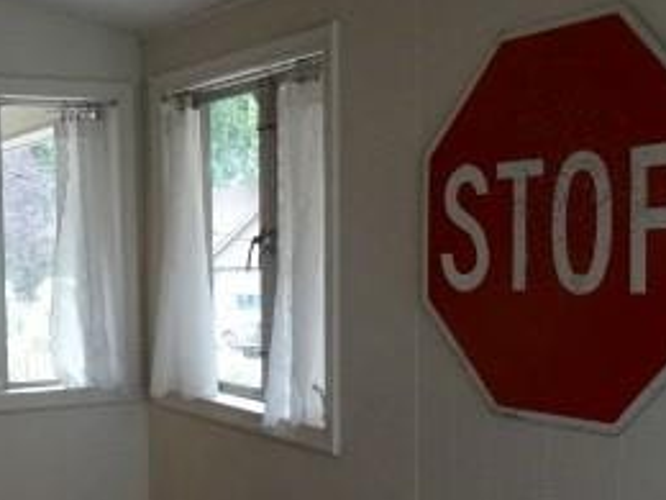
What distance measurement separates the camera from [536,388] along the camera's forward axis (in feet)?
8.12

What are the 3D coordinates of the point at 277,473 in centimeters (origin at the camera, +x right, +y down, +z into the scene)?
(-15, 62, 338)

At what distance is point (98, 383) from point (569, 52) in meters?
2.16

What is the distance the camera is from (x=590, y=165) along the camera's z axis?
2.36 m

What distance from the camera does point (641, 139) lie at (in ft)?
7.41

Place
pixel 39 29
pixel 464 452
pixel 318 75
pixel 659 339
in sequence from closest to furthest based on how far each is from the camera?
pixel 659 339, pixel 464 452, pixel 318 75, pixel 39 29

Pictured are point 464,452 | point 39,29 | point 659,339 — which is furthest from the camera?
point 39,29

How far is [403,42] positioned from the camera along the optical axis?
113 inches

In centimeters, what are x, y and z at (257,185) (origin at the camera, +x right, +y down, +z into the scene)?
(-22, -18, 358)

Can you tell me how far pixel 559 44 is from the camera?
242 centimetres

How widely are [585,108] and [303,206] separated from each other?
1014 millimetres

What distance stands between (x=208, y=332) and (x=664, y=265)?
1.83 m

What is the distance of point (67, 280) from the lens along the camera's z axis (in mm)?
3968

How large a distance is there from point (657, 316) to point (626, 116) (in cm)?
36

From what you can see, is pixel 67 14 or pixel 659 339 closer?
pixel 659 339

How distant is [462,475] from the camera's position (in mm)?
2684

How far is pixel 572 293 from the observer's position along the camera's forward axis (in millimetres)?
2394

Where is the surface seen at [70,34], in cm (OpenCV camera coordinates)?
(-85, -70, 395)

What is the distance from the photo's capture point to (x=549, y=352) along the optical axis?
244 centimetres

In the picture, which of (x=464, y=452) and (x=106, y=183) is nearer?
(x=464, y=452)

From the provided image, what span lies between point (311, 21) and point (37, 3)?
1116mm

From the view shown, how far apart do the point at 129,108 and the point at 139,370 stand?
0.88m
